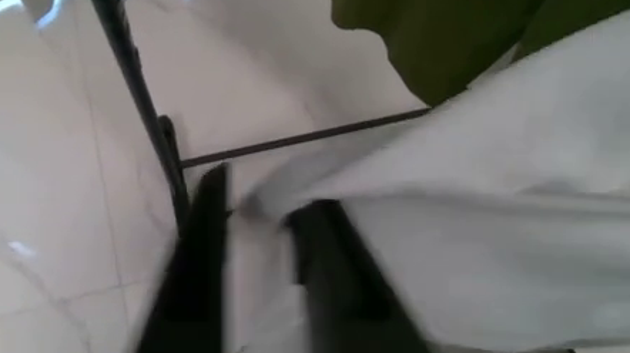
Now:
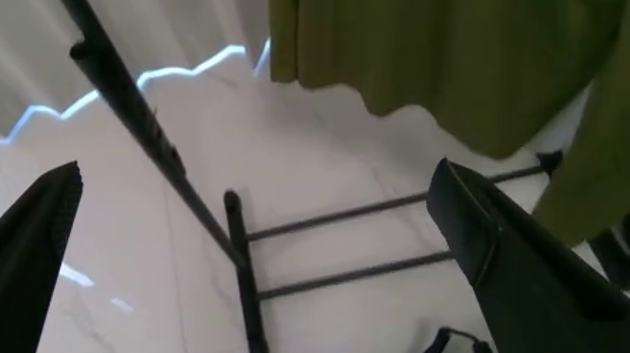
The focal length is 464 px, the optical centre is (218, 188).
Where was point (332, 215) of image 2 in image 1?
[266, 143]
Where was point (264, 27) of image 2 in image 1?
out of view
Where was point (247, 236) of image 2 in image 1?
[181, 163]
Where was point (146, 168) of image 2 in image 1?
[69, 90]
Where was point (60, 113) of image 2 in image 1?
out of view
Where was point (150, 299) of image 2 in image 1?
[79, 227]
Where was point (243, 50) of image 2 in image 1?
out of view
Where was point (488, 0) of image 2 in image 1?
out of view
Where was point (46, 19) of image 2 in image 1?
out of view
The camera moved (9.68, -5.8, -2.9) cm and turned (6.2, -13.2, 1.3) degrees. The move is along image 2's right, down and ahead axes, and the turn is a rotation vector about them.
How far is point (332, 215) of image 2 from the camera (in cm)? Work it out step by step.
In image 1: (266, 143)
Lens distortion: small
With the camera's turn undone = (266, 143) rotated by (-6.2, 13.2, -1.3) degrees = (378, 190)
Shift in x = 378 − 332 = 46 px
Pixels from centre = 378 − 218 = 160 px
Depth = (focal length × move right − pixels from centre × move ahead) ÷ shift = (464 × 9.68 − 160 × (-2.9)) ÷ 46 = (4491.52 − (-464)) ÷ 46 = 4955.52 ÷ 46 = 107.7 cm
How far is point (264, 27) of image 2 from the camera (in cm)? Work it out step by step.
In image 1: out of view, so can't triangulate
Estimated depth ≈ 126.6 cm
